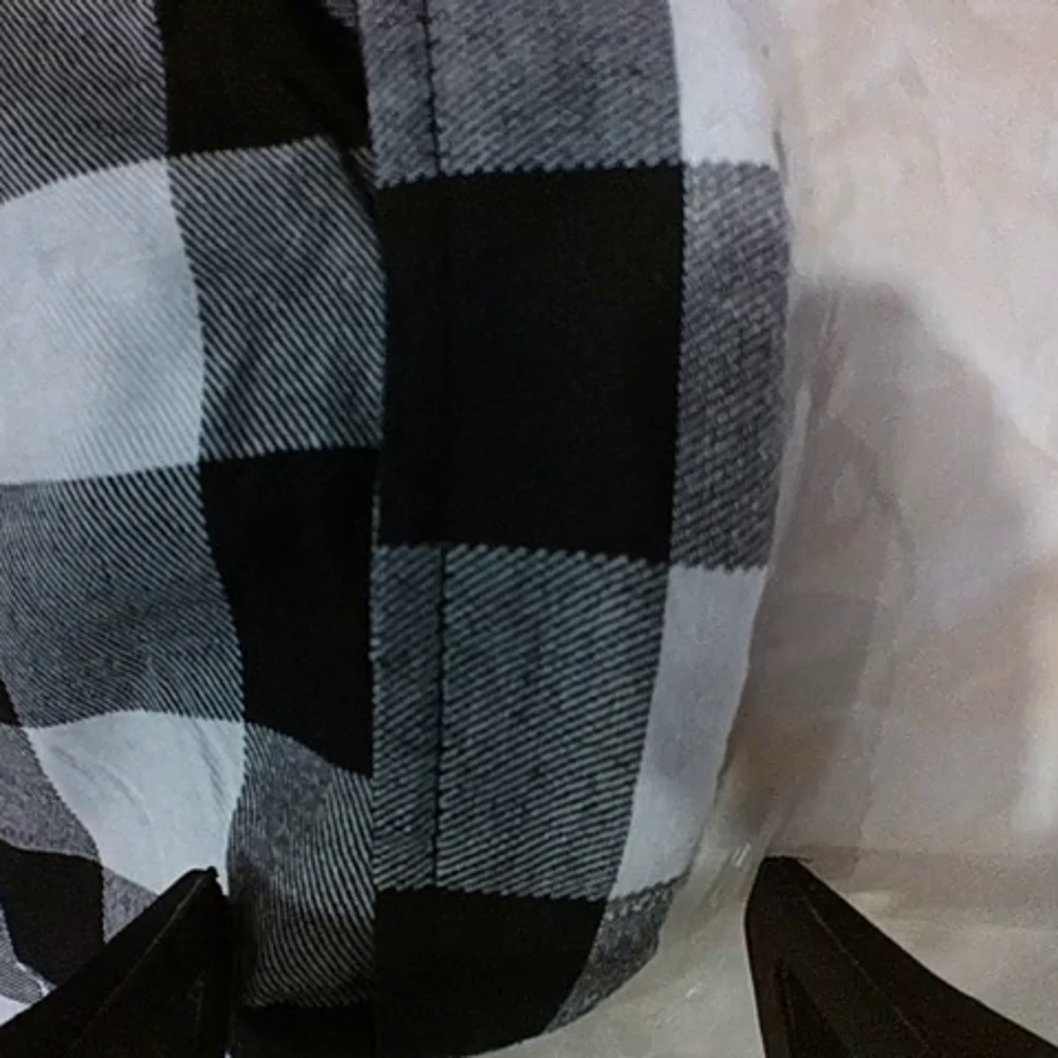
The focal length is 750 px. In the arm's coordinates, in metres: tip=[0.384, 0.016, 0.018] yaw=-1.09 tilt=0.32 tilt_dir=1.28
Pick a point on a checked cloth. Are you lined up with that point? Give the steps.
Checked cloth: pixel (281, 375)
Going straight down, the gripper lands at: (490, 914)
Offset right in the image ≈ -0.023 m
Offset up in the image ≈ 0.071 m
Image right, in the arm's axes = (cos(yaw), sin(yaw)) = (cos(-1.09), sin(-1.09)) = (0.462, -0.887)
Image up, in the arm's axes = (-sin(yaw), cos(yaw)) = (0.887, 0.462)
Move = offset right · image right + offset up · image up = -0.023 · (0.462, -0.887) + 0.071 · (0.887, 0.462) = (0.052, 0.053) m
New position = tip + move = (0.384, 0.016) + (0.052, 0.053) = (0.436, 0.069) m
Length of the move = √(0.052² + 0.053²) = 0.074 m
Lined up (within 0.02 m)? 0.074 ≥ 0.02, so no
